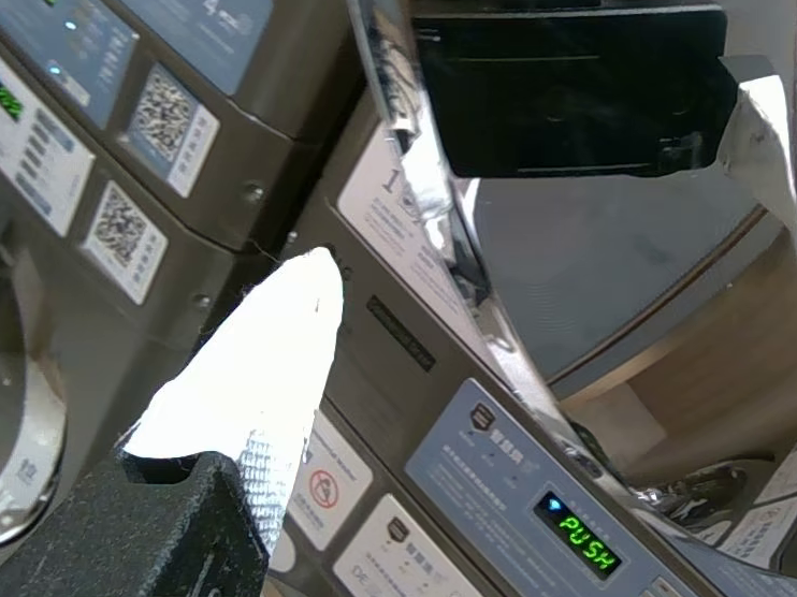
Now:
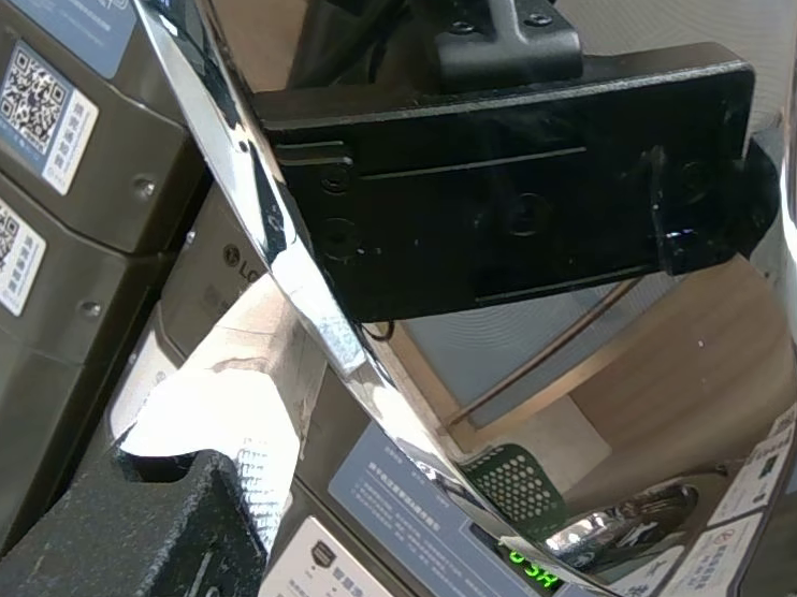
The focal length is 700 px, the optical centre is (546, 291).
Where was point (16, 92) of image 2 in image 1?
[150, 108]
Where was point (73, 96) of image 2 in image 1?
[198, 110]
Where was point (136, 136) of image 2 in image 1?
[249, 147]
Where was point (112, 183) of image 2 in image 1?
[226, 187]
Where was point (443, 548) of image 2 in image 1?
[508, 527]
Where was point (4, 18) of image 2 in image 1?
[146, 44]
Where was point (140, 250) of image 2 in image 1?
[246, 249]
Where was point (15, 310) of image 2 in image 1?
[138, 300]
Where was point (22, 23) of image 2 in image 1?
[159, 47]
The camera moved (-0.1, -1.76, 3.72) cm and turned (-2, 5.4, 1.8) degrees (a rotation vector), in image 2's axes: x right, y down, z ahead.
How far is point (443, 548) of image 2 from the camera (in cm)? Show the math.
Same point in image 1: (508, 527)
Lens distortion: small
With the camera's turn undone = (508, 527) rotated by (2, -5.4, -1.8) degrees = (449, 504)
Parallax in y = 504 - 548 = -44 px
Pixels from centre = 504 - 291 = 213 px
Depth = (focal length · move down - pixels from centre · move ahead) / parallax = (700 · (-1.76) - 213 · 3.72) / (-44) = (-1232 - 792.36) / (-44) = -2024.36 / (-44) = 46.0 cm
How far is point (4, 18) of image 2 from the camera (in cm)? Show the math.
Same point in image 1: (146, 44)
Lens distortion: small
With the camera's turn undone = (146, 44) rotated by (2, -5.4, -1.8) degrees = (38, 14)
Parallax in x = 38 - 4 = 34 px
Pixels from centre = 38 - 546 = -508 px
Depth = (focal length · move right - pixels from centre · move ahead) / parallax = (700 · (-0.1) - (-508) · 3.72) / 34 = (-70 - (-1889.76)) / 34 = 1819.76 / 34 = 53.5 cm
